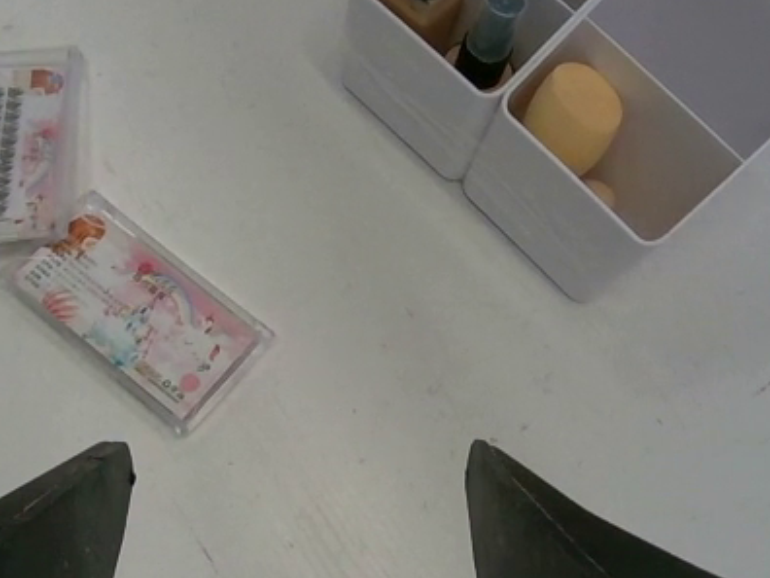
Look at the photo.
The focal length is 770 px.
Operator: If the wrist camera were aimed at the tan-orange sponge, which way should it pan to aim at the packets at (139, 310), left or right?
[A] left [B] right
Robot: A
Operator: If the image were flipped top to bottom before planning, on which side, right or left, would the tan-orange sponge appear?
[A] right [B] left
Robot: A
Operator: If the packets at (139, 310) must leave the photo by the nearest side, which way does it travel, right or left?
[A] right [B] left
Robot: B
